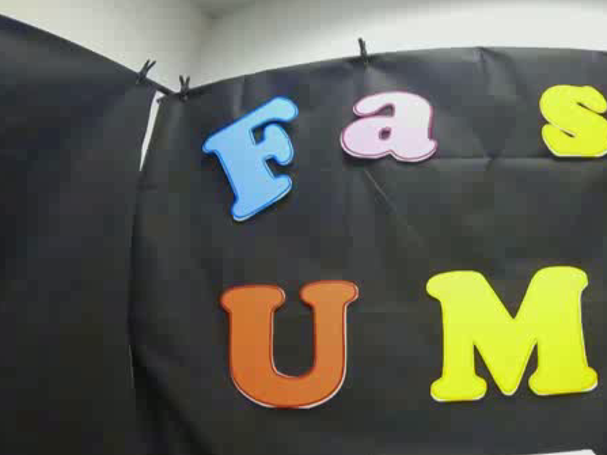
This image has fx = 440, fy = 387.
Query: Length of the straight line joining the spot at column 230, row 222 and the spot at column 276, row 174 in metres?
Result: 0.167 m
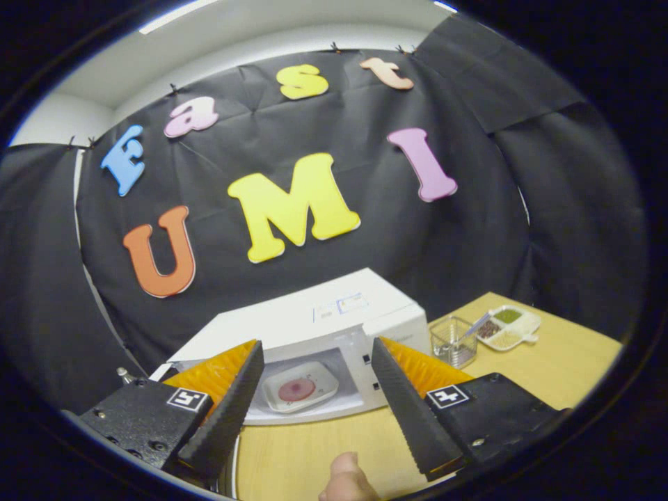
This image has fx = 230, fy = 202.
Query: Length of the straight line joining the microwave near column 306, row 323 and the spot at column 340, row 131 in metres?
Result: 0.671 m
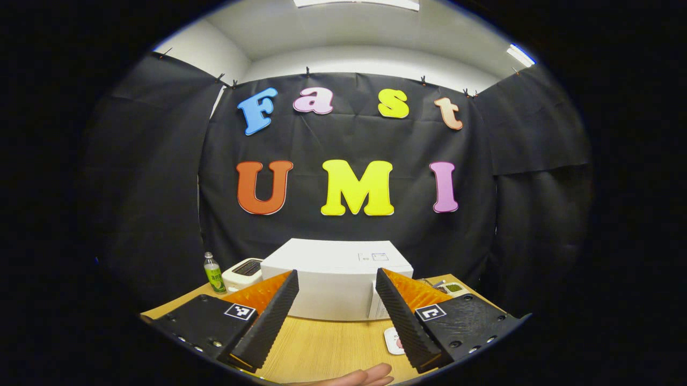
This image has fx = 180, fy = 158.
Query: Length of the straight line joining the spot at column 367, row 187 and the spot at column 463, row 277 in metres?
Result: 0.846 m
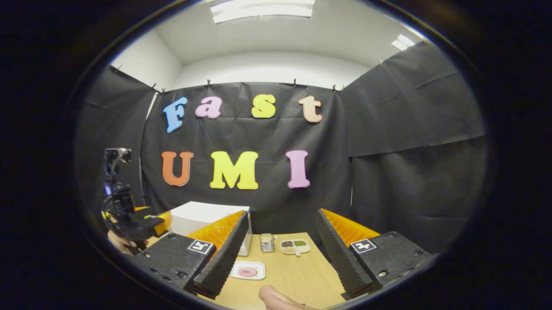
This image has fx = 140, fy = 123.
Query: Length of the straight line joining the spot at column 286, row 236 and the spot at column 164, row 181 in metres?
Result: 1.059 m
